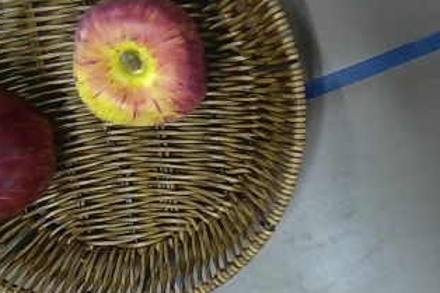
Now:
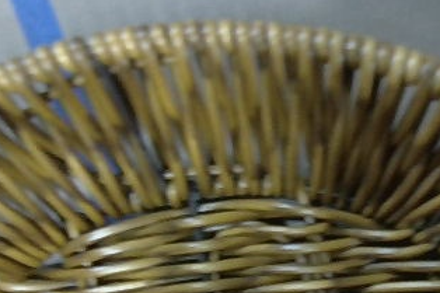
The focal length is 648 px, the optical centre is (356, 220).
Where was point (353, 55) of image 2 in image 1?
out of view
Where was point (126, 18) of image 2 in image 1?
out of view
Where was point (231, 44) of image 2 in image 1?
out of view
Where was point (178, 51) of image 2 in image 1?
out of view
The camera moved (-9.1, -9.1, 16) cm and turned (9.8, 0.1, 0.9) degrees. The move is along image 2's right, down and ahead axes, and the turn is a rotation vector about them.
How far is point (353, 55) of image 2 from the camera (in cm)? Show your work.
In image 1: out of view, so can't triangulate
Depth by eye ≈ 13.6 cm
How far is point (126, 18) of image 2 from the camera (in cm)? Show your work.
In image 1: out of view, so can't triangulate
Depth by eye ≈ 17.3 cm
